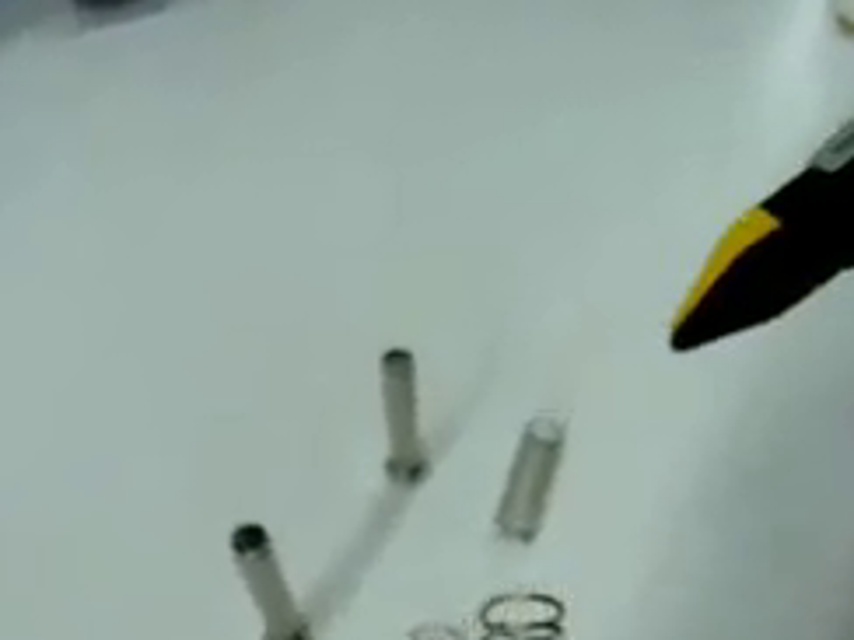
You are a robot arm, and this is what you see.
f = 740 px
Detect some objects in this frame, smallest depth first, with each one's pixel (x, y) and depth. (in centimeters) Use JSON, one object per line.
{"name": "metal peg", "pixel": [523, 501], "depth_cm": 27.6}
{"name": "metal peg", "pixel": [407, 459], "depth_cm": 28.2}

